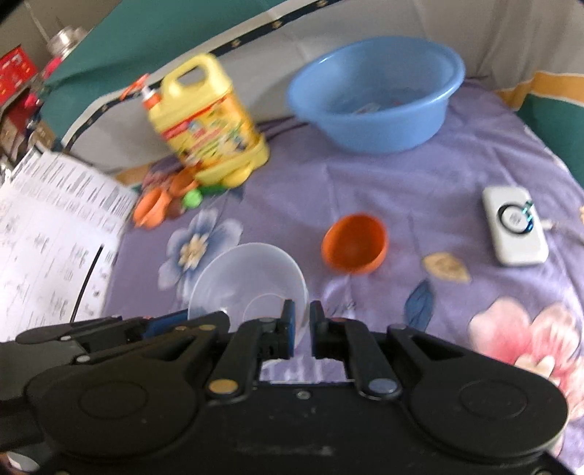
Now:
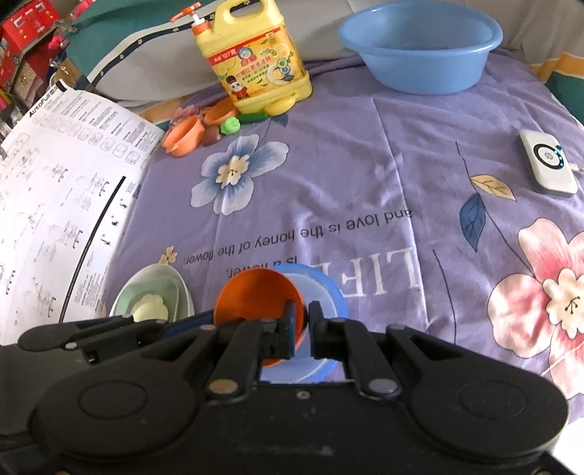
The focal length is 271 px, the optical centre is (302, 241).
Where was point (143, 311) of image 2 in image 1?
hidden
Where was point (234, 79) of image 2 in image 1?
[188, 153]
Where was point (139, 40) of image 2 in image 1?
[104, 106]
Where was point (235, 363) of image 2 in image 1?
on the gripper
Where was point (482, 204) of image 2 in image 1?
[431, 292]
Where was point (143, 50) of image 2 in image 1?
[108, 115]
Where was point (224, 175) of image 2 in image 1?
[185, 257]
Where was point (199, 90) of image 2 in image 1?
[163, 157]
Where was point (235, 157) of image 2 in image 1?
[196, 236]
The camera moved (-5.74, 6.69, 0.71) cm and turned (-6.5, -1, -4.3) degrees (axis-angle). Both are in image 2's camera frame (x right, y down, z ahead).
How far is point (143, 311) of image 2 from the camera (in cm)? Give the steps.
Match in image 1: hidden, so can't triangulate
Estimated depth ~ 30.9 cm
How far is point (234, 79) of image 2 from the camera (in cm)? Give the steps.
Match in image 1: (188, 153)
Lens distortion: too large to triangulate
Estimated depth ~ 40.4 cm
